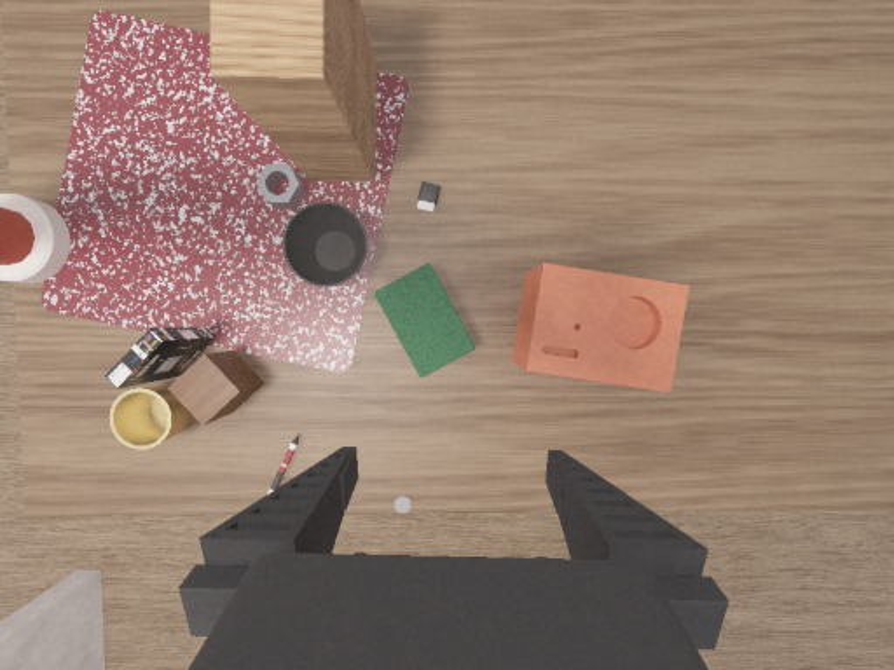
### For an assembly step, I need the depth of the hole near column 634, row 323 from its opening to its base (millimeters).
12

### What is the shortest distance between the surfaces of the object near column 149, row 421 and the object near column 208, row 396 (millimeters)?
16

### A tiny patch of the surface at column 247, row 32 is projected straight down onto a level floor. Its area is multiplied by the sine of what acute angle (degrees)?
90

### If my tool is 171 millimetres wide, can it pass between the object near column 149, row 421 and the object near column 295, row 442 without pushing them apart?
No.

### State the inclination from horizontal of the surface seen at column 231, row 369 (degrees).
89

